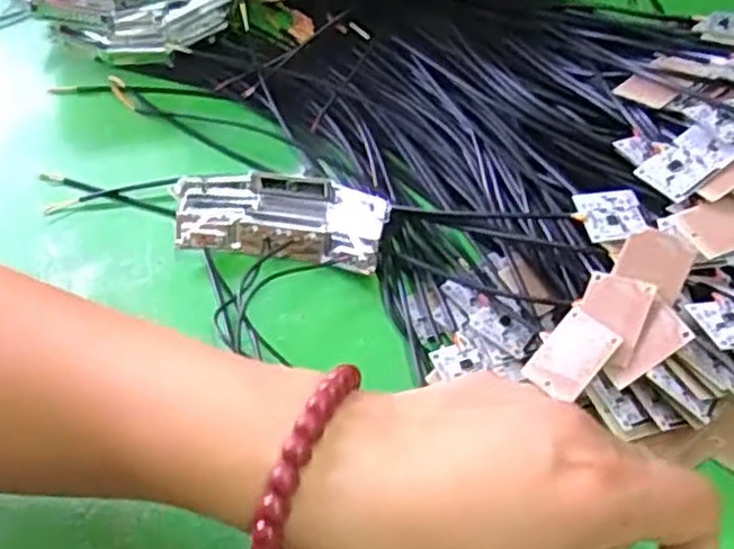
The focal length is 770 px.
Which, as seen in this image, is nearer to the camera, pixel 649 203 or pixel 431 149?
pixel 649 203

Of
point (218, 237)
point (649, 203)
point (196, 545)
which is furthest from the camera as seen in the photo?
point (218, 237)

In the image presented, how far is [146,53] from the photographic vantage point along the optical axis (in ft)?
1.439

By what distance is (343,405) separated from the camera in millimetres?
218

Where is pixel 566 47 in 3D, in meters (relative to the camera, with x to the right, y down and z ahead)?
(0.099, -0.112, 0.379)

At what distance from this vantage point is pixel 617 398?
27.8 centimetres

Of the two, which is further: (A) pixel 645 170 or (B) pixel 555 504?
(A) pixel 645 170

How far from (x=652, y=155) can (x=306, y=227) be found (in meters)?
0.151

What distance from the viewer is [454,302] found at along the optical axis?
0.327 metres

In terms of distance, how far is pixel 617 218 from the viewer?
30.8 cm

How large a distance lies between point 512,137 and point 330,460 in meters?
0.210

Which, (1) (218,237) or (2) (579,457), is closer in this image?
(2) (579,457)

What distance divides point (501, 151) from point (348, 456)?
19.8 centimetres

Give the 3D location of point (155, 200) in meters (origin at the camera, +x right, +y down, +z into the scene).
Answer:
(-0.105, -0.037, 0.383)

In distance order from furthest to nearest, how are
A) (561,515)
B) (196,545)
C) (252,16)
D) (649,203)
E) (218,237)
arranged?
1. (252,16)
2. (218,237)
3. (649,203)
4. (196,545)
5. (561,515)

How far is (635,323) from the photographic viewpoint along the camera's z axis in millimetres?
278

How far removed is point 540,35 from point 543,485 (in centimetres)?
26.4

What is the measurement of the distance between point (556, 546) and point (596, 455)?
0.027 m

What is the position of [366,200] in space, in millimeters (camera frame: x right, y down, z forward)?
(0, -33, 344)

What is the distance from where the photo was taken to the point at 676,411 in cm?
27.2

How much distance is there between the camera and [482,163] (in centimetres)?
35.7

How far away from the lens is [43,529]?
292mm

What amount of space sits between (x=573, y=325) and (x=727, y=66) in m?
0.135
